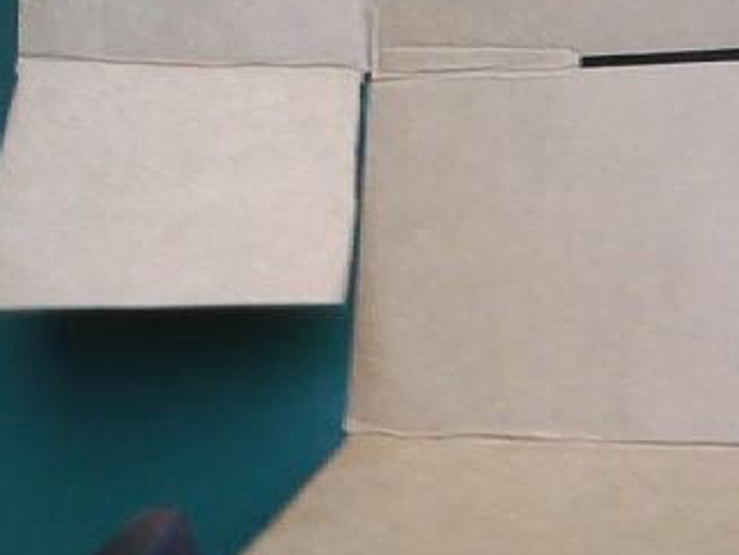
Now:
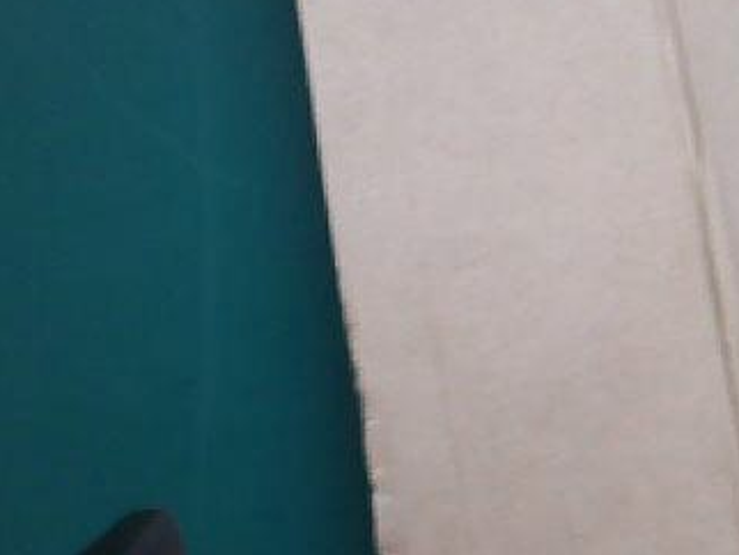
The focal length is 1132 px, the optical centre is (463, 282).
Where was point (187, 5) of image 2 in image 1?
out of view
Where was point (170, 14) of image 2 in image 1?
out of view
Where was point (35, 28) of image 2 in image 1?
out of view
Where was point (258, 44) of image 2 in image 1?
out of view
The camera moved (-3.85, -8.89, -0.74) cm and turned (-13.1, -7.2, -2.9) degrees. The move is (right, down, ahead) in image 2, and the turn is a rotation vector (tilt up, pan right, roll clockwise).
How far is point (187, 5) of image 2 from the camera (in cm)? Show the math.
In image 1: out of view, so can't triangulate
Depth by eye ≈ 34.4 cm
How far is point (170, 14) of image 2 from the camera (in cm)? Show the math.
In image 1: out of view, so can't triangulate
Depth by eye ≈ 34.5 cm
